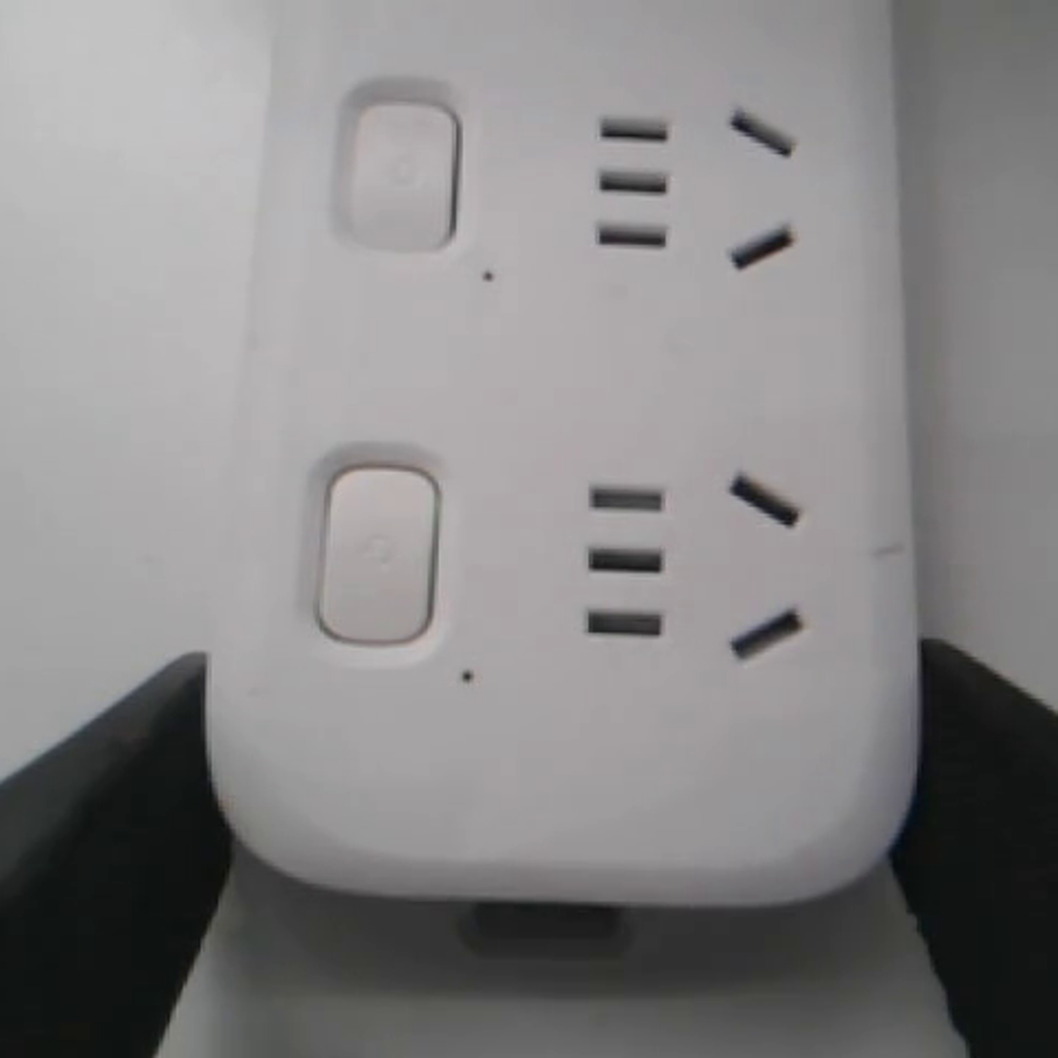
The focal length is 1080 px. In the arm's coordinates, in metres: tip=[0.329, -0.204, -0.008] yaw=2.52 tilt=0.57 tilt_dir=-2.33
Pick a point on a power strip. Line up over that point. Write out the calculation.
Power strip: at (574, 400)
Where the gripper would land: (563, 769)
Error right in the picture ≈ 0.000 m
Error up in the picture ≈ 0.037 m
Picture right, in the arm's axes = (cos(yaw), sin(yaw)) = (cos(2.52), sin(2.52)) = (-0.813, 0.582)
Picture up, in the arm's axes = (-sin(yaw), cos(yaw)) = (-0.582, -0.813)
Move = error right · picture right + error up · picture up = 0.000 · (-0.813, 0.582) + 0.037 · (-0.582, -0.813) = (-0.022, -0.030) m
Target = tip + move = (0.329, -0.204) + (-0.022, -0.030) = (0.307, -0.234) m
Distance to move = √((-0.022)² + (-0.030)²) = 0.037 m
Lined up before moving (within 0.02 m)? 0.037 ≥ 0.02, so no
